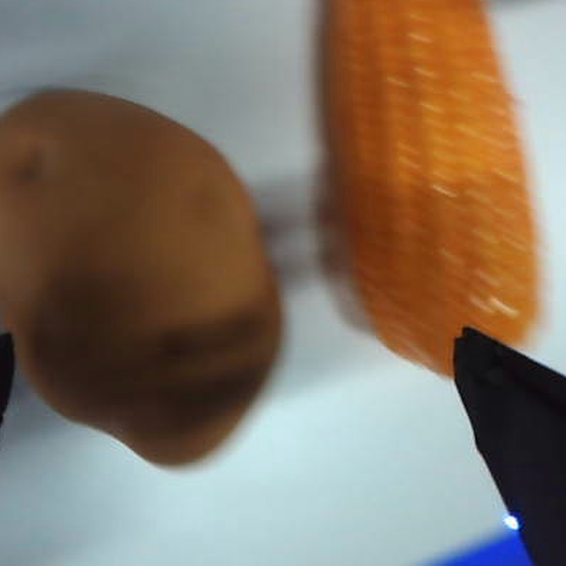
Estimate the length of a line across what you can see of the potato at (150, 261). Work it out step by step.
Actual span ≈ 6.7 cm
Edges: (3, 322), (255, 219)
Span in pixels = sqrt((255 - 3)^2 + (322 - 219)^2) = 272 px
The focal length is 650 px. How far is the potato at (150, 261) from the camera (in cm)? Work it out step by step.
Distance from the camera = focal length * actual span / span in pixels = 650 * 6.7 / 272 = 16.0 cm
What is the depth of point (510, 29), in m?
0.238
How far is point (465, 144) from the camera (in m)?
0.180
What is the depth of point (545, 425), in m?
0.102
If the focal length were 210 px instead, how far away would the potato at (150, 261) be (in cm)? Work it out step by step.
Distance from the camera = focal length * actual span / span in pixels = 210 * 6.7 / 272 = 5.2 cm
